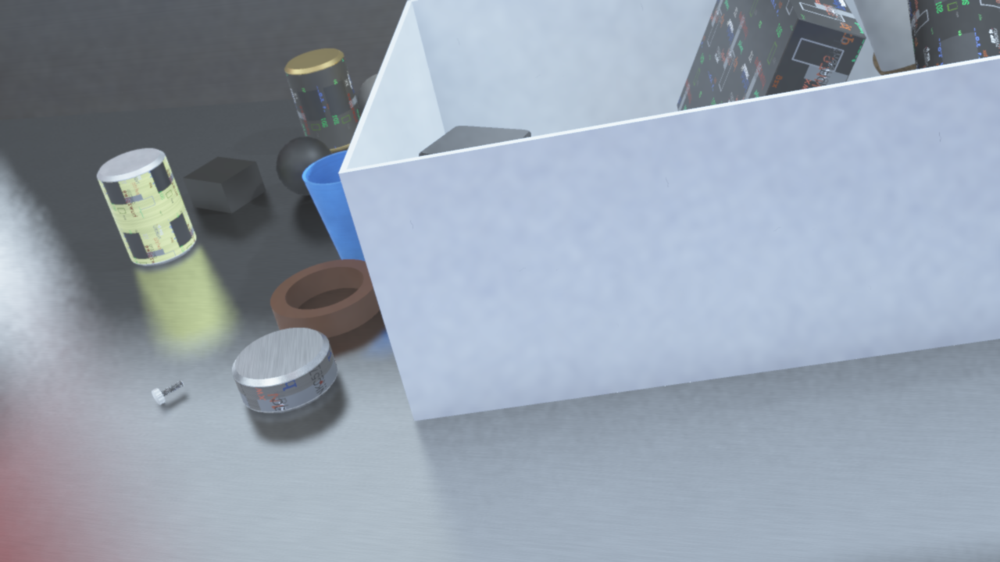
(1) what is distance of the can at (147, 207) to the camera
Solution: roughly 1290 millimetres
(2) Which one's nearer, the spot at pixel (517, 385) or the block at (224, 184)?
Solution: the spot at pixel (517, 385)
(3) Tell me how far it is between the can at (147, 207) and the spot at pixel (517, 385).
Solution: roughly 542 millimetres
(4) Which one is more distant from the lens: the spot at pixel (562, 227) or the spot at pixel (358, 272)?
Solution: the spot at pixel (358, 272)
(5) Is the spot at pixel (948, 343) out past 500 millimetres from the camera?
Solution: yes
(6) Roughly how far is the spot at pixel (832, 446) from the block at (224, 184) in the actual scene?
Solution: roughly 807 millimetres
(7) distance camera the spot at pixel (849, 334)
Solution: roughly 905 millimetres
